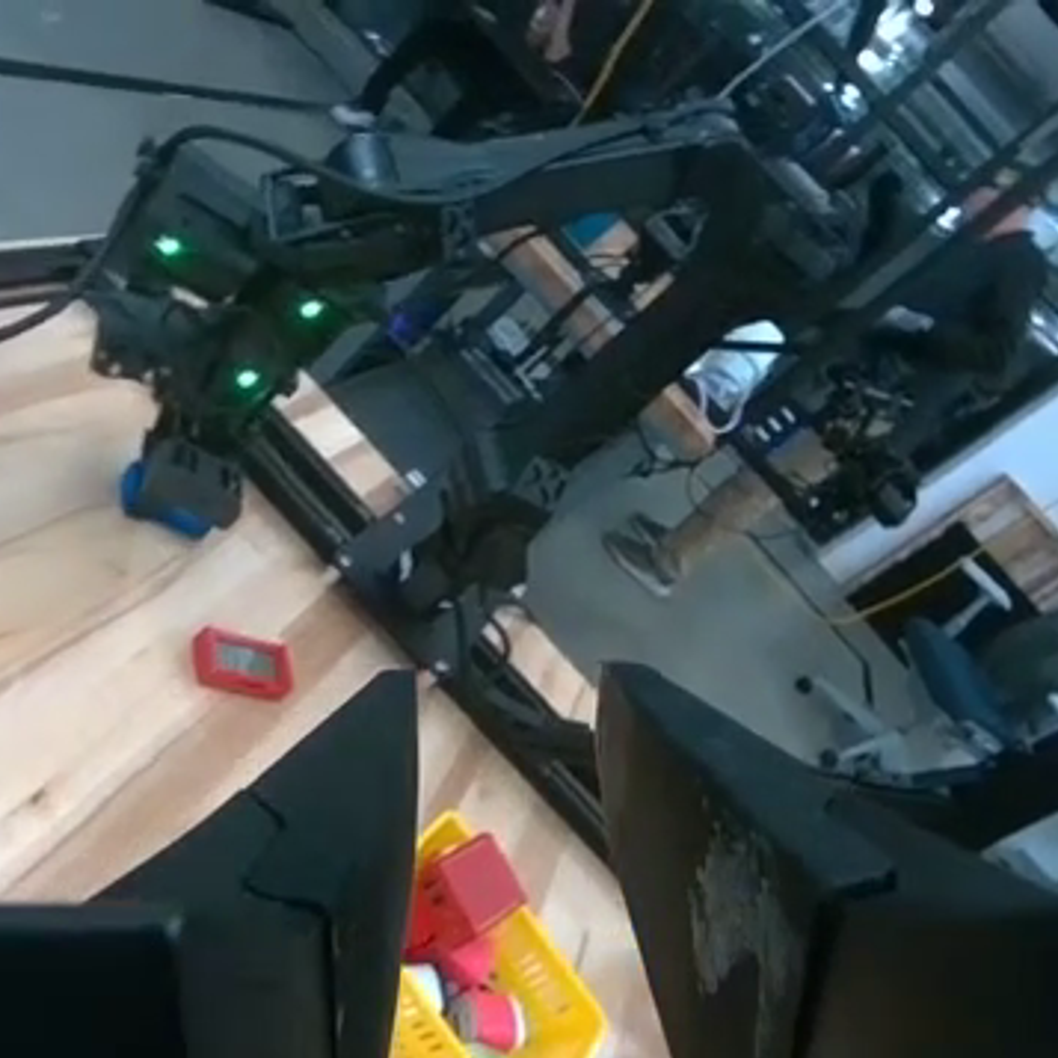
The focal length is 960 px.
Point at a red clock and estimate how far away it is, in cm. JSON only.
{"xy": [241, 665], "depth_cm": 60.9}
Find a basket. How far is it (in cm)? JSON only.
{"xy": [537, 979], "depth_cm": 57.2}
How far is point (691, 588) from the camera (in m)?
3.60
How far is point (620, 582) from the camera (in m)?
3.21
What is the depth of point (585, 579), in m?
3.02
